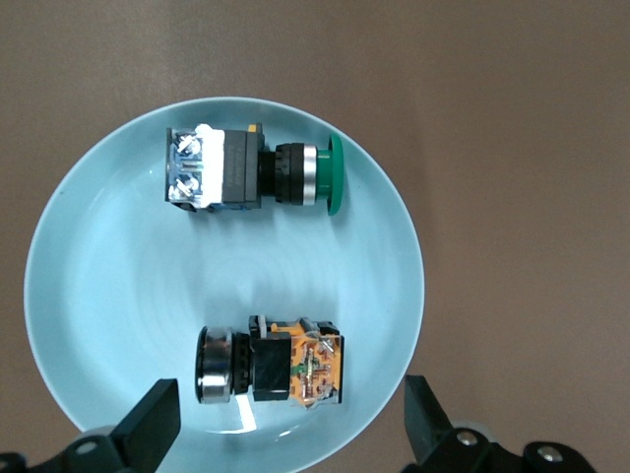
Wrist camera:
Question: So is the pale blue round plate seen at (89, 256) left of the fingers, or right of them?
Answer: left

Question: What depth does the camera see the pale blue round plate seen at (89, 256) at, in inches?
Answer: 7.3

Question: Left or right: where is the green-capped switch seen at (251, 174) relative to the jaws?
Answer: left

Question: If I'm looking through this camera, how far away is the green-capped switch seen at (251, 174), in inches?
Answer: 6.6

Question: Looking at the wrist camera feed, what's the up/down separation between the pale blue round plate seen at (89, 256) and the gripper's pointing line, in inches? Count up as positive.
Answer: 2.1

